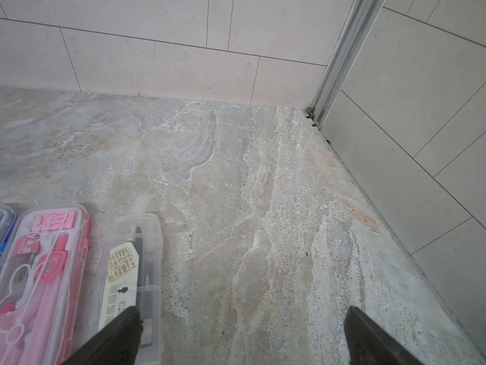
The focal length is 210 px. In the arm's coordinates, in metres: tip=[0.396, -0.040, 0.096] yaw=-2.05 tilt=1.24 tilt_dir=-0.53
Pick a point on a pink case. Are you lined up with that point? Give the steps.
Pink case: pixel (31, 283)
Spot straight below the gripper: (222, 350)
Error right in the image ≈ -0.143 m
Error up in the image ≈ 0.030 m
Image right, in the arm's axes = (cos(yaw), sin(yaw)) = (cos(-2.05), sin(-2.05)) = (-0.461, -0.887)
Image up, in the arm's axes = (-sin(yaw), cos(yaw)) = (0.887, -0.461)
Move = error right * image right + error up * image up = -0.143 * (-0.461, -0.887) + 0.030 * (0.887, -0.461) = (0.093, 0.113) m
Target = tip + move = (0.396, -0.040) + (0.093, 0.113) = (0.489, 0.073) m
Distance to move = sqrt(0.093^2 + 0.113^2) = 0.146 m
Lined up (within 0.02 m)? 0.146 >= 0.02, so no
